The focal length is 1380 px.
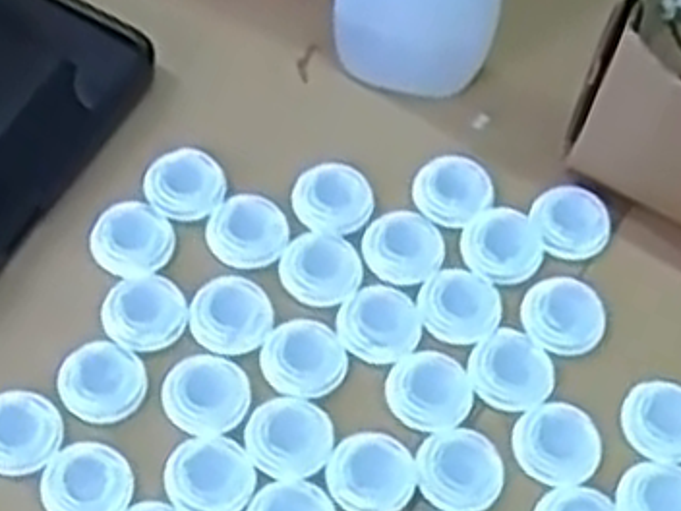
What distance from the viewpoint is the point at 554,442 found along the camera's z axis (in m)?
0.36

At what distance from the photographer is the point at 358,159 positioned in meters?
0.41

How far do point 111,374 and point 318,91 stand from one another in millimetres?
113

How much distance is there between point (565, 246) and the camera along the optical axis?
0.39 metres

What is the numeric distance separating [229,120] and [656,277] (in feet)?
0.43

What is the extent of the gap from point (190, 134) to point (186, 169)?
1.5cm

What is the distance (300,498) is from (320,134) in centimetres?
11.5

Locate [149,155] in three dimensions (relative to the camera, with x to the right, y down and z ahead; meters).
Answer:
(-0.055, -0.029, 0.398)

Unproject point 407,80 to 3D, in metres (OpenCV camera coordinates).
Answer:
(0.019, -0.051, 0.410)

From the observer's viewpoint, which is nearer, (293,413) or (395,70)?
(293,413)

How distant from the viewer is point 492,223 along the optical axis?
15.55 inches

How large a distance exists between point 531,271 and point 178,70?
121 mm

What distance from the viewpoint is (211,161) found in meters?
0.40

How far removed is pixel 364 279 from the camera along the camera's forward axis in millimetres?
383

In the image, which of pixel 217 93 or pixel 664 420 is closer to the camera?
pixel 664 420

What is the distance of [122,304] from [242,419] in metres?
0.05

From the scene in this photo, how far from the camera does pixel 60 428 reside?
351 mm

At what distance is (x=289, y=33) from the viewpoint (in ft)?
1.40

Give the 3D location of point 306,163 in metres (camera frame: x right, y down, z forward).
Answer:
(-0.010, -0.026, 0.401)

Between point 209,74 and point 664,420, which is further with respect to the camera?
point 209,74

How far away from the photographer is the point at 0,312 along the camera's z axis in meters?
0.37
